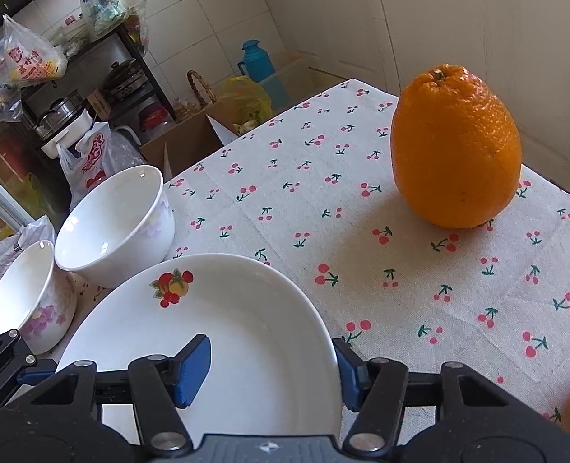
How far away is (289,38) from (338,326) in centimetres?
173.9

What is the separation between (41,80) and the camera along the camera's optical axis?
2.918 ft

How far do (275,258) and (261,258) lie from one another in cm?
1.0

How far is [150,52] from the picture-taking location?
1.38m

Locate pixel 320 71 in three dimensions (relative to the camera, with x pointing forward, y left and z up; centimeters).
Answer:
(151.8, -17.8, 78.7)

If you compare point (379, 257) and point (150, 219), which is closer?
point (379, 257)

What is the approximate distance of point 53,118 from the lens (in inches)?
40.78

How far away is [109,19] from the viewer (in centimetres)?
86.8

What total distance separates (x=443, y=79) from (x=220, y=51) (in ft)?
5.49

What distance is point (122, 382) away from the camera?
0.08 m

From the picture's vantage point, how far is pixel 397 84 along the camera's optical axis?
1093mm

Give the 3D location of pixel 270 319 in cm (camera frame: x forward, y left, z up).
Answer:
(15.2, 0.7, -4.0)

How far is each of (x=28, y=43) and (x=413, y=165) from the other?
129.9cm

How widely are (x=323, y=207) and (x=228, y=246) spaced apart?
7.4cm

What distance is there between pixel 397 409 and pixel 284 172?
0.23 metres

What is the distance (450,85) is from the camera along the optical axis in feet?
0.45

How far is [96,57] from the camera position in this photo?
1.26 m

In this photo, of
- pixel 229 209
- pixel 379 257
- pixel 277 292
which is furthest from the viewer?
pixel 229 209

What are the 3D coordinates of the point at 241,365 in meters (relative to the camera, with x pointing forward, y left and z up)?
(0.148, 0.020, -0.062)

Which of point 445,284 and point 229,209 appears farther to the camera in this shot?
point 229,209

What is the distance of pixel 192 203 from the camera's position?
291mm

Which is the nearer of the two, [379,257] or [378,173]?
[379,257]

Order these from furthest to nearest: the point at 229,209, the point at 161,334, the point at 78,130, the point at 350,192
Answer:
the point at 78,130, the point at 229,209, the point at 350,192, the point at 161,334
